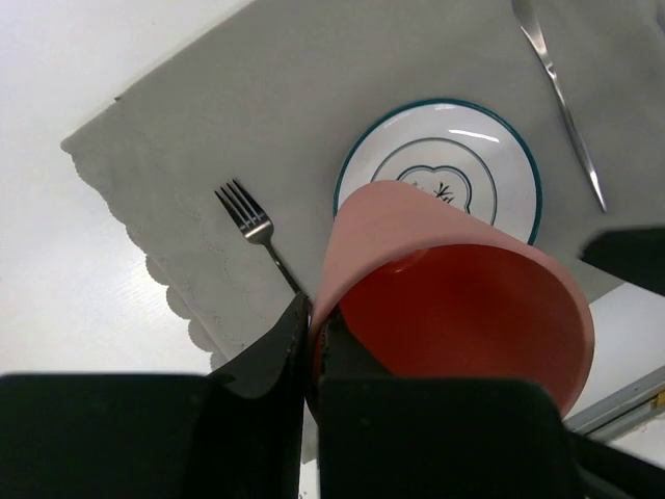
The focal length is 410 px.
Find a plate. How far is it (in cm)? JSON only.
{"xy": [451, 148], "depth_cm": 35.3}
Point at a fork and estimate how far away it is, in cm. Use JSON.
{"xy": [250, 217], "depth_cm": 35.6}
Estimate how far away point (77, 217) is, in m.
0.360
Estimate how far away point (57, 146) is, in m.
0.348
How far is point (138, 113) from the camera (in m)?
0.327
